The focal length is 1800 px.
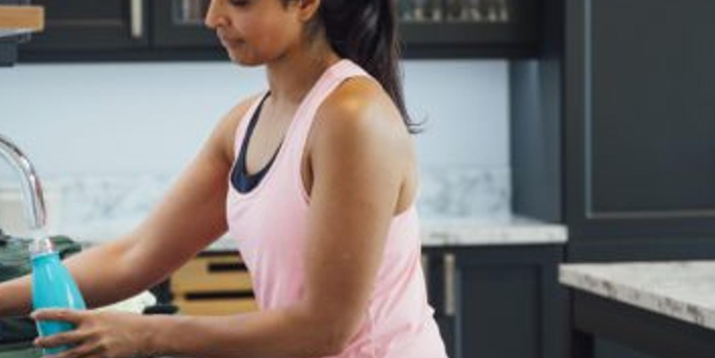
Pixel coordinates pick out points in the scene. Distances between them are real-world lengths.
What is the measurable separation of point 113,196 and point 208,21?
308cm

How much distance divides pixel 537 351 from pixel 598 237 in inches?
14.1

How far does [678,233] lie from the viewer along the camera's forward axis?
5032 mm

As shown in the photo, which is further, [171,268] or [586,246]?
[586,246]

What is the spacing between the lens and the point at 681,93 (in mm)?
5022

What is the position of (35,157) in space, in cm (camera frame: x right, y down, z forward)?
(-92, -6, 513)

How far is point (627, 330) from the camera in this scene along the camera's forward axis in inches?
141

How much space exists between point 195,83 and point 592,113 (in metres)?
1.16

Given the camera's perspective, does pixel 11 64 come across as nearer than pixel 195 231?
No

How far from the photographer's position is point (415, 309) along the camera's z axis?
7.15ft

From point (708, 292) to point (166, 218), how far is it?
134 centimetres

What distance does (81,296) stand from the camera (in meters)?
2.17

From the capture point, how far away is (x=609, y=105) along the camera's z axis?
497 centimetres

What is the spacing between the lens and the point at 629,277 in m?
3.67

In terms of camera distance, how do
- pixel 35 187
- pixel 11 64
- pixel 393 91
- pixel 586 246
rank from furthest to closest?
pixel 586 246
pixel 11 64
pixel 393 91
pixel 35 187

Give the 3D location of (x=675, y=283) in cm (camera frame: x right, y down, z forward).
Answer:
(63, 21, 356)

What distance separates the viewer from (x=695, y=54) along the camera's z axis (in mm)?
5017

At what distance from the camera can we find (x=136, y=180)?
203 inches

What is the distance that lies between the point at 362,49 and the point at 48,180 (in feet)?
9.70

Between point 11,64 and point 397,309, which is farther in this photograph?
point 11,64

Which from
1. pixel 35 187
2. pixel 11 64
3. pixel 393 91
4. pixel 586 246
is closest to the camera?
pixel 35 187

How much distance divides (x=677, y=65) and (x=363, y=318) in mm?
3069

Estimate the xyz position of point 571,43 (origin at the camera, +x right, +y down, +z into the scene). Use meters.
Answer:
(0.58, -0.37, 4.92)
